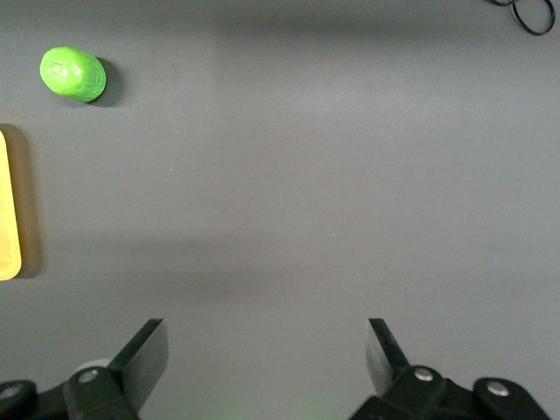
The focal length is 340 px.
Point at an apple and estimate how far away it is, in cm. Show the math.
Pixel: (73, 73)
Edge pixels: (65, 96), (81, 50)
Apparent size = √((81 − 65)² + (96 − 50)²) = 49 px
Physical size ≈ 6.9 cm
Depth = focal length × physical size / apparent size = 340 × 6.9 / 49 = 47.9 cm
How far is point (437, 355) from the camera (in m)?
0.632
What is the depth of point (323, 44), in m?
0.523
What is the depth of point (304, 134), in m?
0.550
